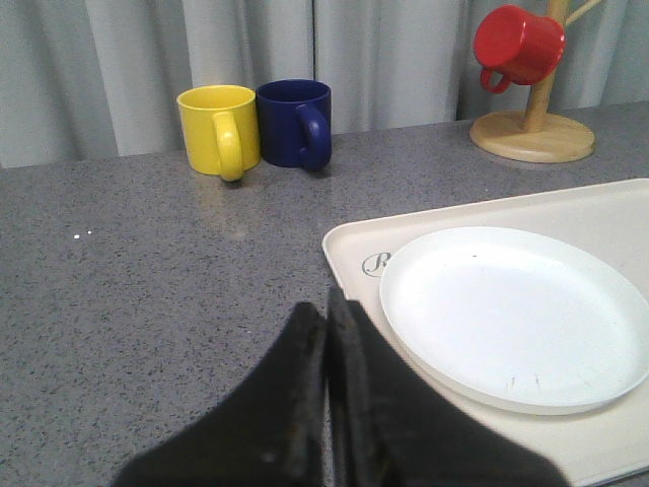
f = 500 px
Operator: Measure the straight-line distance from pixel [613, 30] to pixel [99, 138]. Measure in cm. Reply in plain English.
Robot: approx 70 cm
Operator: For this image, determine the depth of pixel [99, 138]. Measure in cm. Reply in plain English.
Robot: It's 64 cm away.
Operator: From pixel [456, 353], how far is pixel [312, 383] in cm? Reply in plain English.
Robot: They're about 27 cm apart.
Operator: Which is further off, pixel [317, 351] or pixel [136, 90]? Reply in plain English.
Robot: My answer is pixel [136, 90].
